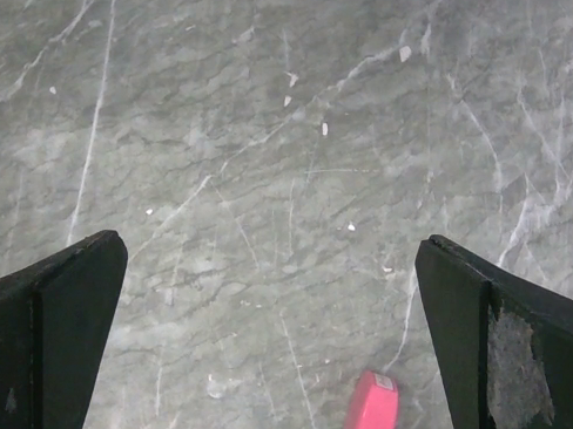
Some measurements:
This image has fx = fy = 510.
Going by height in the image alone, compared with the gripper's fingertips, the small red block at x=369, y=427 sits lower.
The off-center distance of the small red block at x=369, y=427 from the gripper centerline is 5.0 cm right.
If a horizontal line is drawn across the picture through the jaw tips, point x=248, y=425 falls below it.
